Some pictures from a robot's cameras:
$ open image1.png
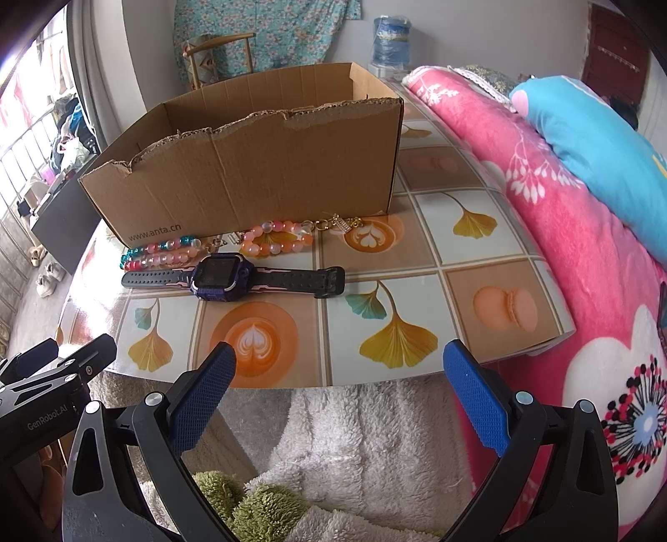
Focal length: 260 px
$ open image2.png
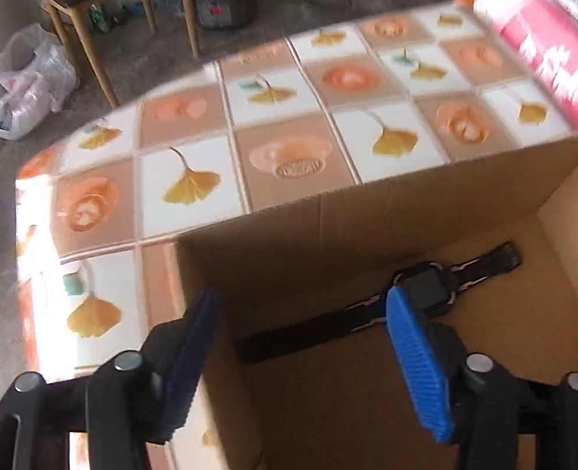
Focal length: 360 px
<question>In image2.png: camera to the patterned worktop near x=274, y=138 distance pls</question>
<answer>320 mm, roughly.</answer>
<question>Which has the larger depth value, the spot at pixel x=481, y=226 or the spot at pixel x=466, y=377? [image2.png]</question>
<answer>the spot at pixel x=481, y=226</answer>
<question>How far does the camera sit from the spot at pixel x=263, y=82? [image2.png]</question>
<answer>The spot at pixel x=263, y=82 sits about 361 mm away.</answer>
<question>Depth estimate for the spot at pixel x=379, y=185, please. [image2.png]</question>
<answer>166 mm, roughly.</answer>
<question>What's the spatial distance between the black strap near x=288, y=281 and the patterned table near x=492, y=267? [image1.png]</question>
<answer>I get 153 mm.</answer>
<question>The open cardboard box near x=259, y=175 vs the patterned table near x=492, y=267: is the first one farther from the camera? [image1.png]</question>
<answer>no</answer>
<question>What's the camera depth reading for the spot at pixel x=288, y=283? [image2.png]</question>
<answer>226 mm, roughly.</answer>
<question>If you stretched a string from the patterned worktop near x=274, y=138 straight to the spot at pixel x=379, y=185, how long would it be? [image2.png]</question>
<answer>177 mm or so.</answer>
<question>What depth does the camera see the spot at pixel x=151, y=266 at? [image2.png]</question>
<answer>The camera is 264 mm from the spot at pixel x=151, y=266.</answer>
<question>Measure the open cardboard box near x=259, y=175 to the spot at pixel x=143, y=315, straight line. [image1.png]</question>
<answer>Best guess: 146 mm.</answer>
